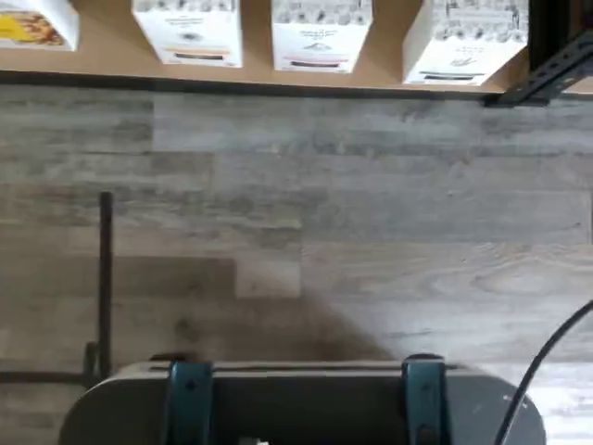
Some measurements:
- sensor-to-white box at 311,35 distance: 0.714 meters
